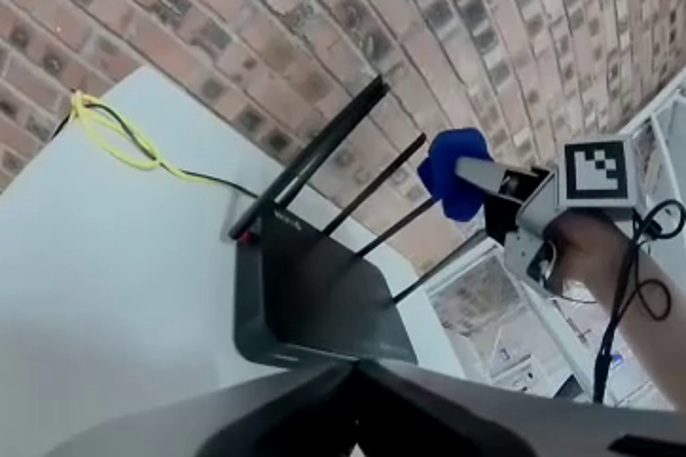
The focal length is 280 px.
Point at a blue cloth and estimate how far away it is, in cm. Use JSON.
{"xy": [459, 196], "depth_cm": 33.1}
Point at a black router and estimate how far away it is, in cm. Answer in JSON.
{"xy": [311, 300], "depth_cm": 26.8}
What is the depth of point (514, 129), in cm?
64.9
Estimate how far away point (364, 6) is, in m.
0.397
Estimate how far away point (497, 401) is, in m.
0.064
